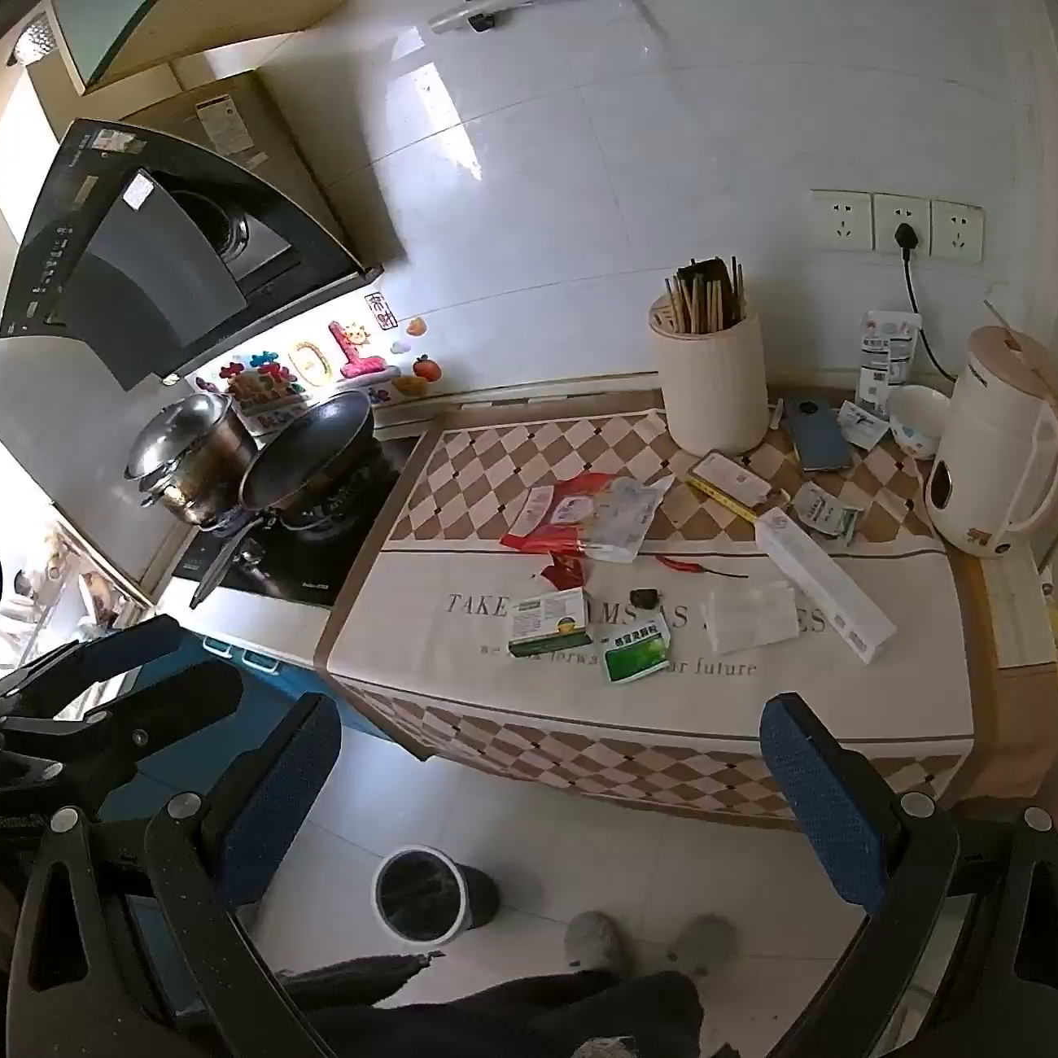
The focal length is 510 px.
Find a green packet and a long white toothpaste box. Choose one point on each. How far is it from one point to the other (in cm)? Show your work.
Green packet: pixel (637, 652), depth ≈ 53.8 cm
Long white toothpaste box: pixel (791, 548), depth ≈ 50.3 cm
Offset across the image ≈ 20.0 cm
Depth offset = 53.8 − 50.3 = 3.5 cm
Straight-line distance = √(offset across the image² + depth offset²) = √(20.0² + 3.5²) = 20.3 cm
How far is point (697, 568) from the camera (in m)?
0.581
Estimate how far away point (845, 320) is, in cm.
58.4
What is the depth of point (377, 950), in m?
0.982
